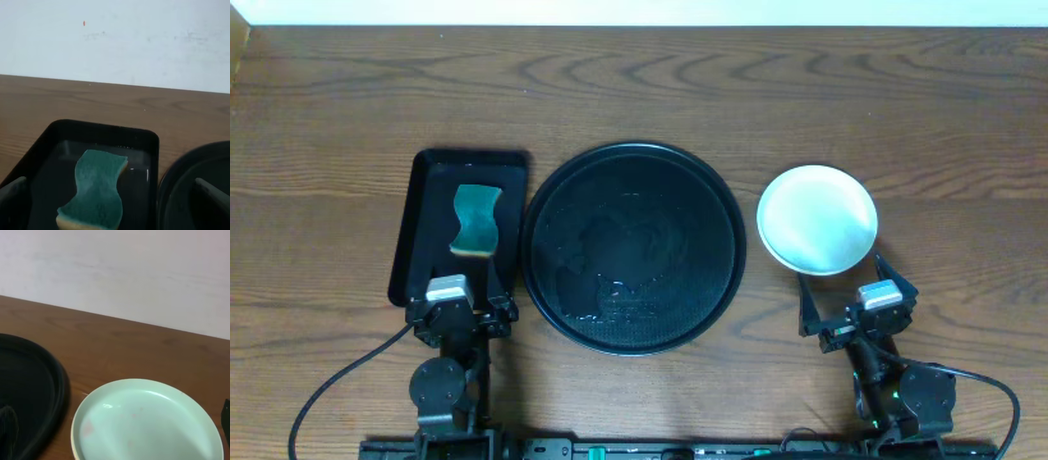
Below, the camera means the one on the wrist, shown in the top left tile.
Which object, the point at column 220, row 114 or the point at column 40, row 186, has more distance to the camera?
the point at column 220, row 114
What distance separates the green sponge @ column 94, row 185 from the camera, in millimeters? A rough figure will do.
264 millimeters
Need depth of the point at column 158, row 48 from the camera. Use millimeters. A rough figure will do.
547 millimeters
what depth is the point at column 82, row 218 at
Use millimeters. A rough figure will do.
225 millimeters
